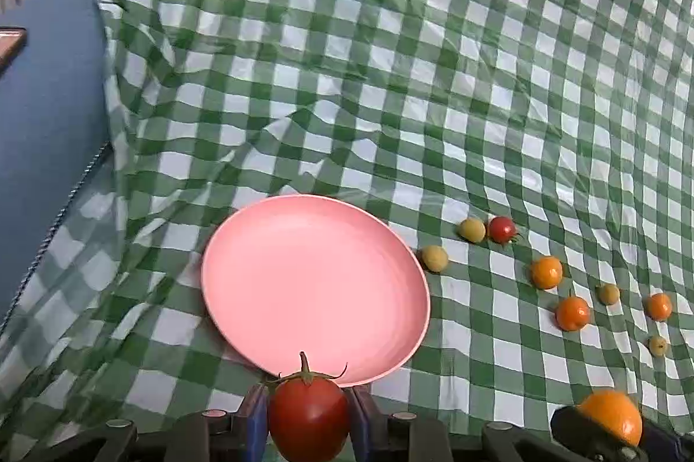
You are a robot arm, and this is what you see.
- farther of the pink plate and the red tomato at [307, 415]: The pink plate.
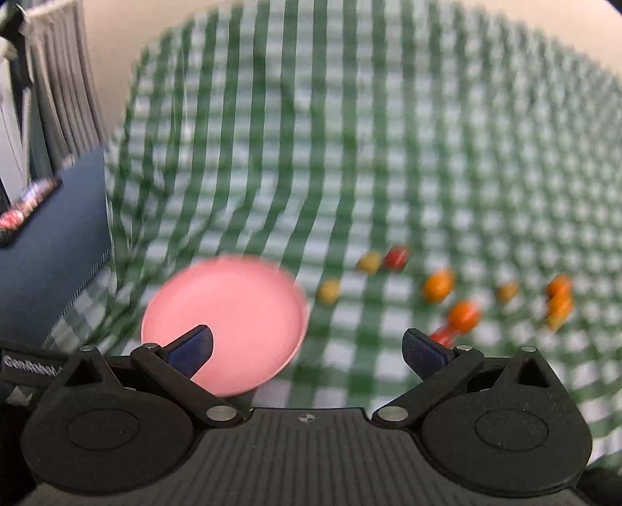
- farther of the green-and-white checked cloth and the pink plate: The green-and-white checked cloth.
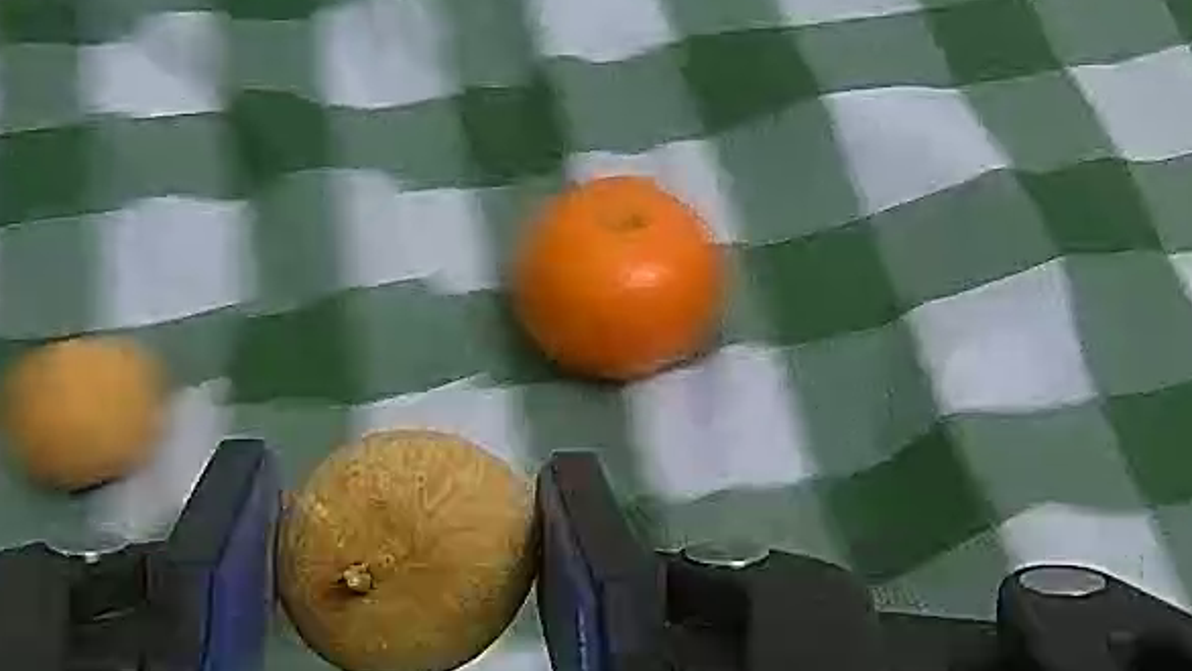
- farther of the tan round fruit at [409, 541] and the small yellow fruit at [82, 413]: The small yellow fruit.
